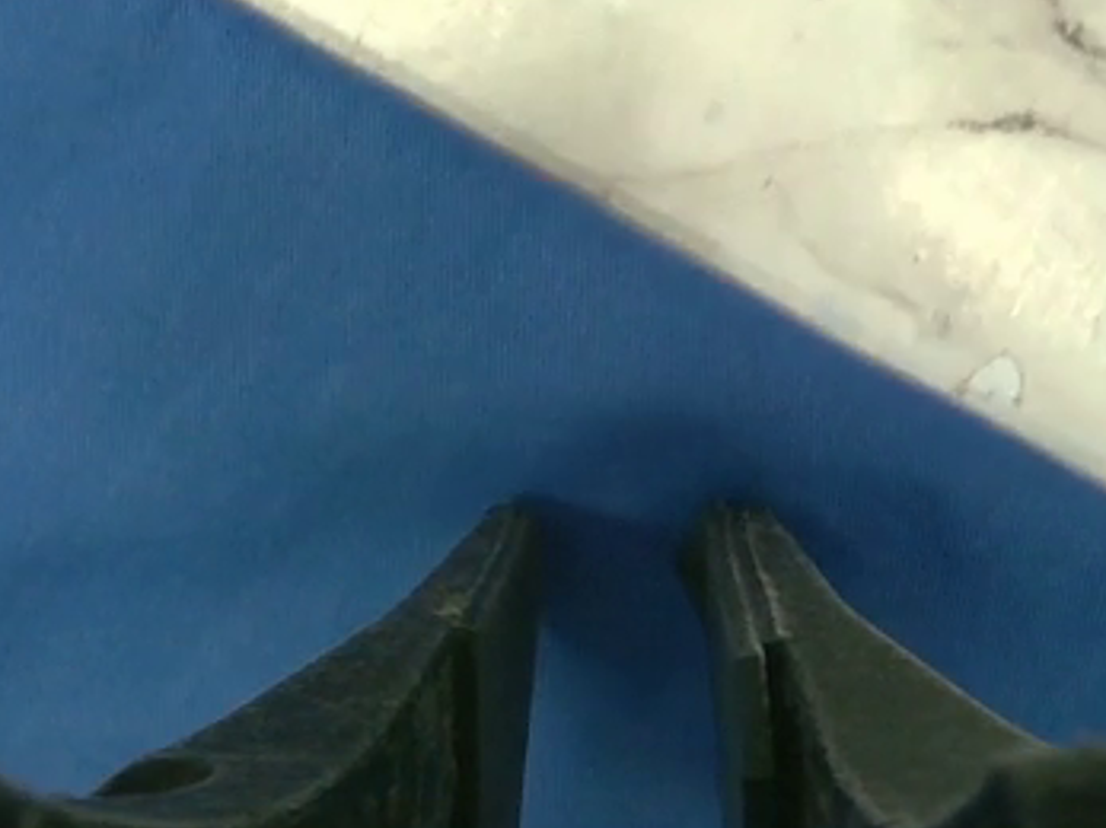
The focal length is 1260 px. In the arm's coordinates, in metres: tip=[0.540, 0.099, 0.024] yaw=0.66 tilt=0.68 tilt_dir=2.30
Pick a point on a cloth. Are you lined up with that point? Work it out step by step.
Cloth: pixel (39, 300)
Where the gripper would land, going straight down: (624, 523)
Gap right in the image ≈ -0.068 m
Gap up in the image ≈ 0.027 m
Image right, in the arm's axes = (cos(yaw), sin(yaw)) = (cos(0.66), sin(0.66)) = (0.790, 0.613)
Image up, in the arm's axes = (-sin(yaw), cos(yaw)) = (-0.613, 0.790)
Move = gap right * image right + gap up * image up = -0.068 * (0.790, 0.613) + 0.027 * (-0.613, 0.790) = (-0.070, -0.020) m
Goal = tip + move = (0.540, 0.099) + (-0.070, -0.020) = (0.470, 0.079) m
Distance to move = sqrt((-0.070)^2 + (-0.020)^2) = 0.073 m
Lined up (within 0.02 m)? 0.073 >= 0.02, so no
